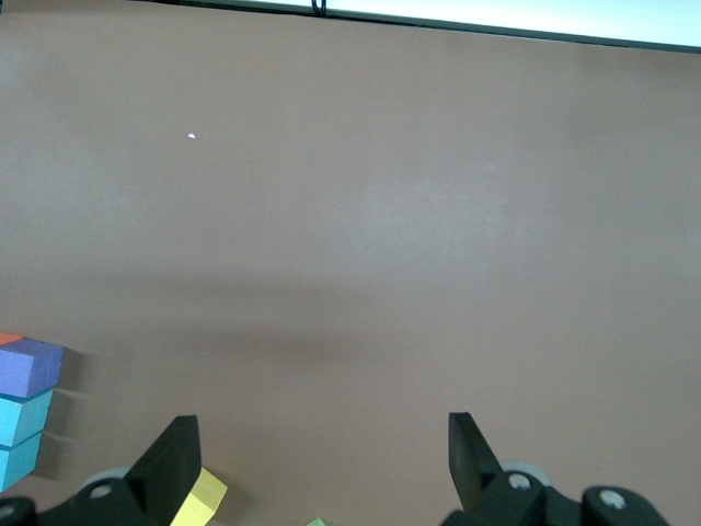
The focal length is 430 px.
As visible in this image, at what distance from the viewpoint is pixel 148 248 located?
2.027ft

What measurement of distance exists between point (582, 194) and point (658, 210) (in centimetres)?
11.4

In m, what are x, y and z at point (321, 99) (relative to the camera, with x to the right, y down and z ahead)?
(-0.045, -0.237, 0.606)

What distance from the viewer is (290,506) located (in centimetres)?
63.2

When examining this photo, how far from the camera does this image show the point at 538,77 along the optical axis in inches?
23.64

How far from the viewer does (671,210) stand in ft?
1.986

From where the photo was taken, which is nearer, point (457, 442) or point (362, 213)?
point (457, 442)

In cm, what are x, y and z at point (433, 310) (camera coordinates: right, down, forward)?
(11.6, 6.7, 61.6)

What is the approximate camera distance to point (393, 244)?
2.011 ft

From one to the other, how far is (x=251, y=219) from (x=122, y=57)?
0.985ft

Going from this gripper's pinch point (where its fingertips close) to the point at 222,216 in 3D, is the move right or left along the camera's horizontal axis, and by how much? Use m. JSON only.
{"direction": "left", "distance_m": 0.178}

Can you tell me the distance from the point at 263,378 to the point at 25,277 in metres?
0.383

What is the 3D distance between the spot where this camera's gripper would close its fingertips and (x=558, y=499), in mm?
86

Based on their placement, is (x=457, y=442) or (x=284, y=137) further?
(x=284, y=137)

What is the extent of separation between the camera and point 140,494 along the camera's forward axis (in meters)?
0.111

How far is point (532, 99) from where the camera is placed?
1.974ft

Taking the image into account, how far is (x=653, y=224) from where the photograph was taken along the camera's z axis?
0.606m

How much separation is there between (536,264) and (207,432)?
1.782 ft

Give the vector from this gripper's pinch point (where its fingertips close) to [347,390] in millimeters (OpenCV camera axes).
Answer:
(3, 125, 459)

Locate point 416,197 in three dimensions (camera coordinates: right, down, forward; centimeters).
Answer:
(9.1, -9.6, 61.0)

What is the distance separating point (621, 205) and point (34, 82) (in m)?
0.869

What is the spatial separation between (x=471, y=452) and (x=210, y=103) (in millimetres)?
614

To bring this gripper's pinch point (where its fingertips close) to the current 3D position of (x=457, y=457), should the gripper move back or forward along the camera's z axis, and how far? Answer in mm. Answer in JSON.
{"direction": "back", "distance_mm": 27}

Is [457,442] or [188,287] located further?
[188,287]

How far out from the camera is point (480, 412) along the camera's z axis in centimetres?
62.1
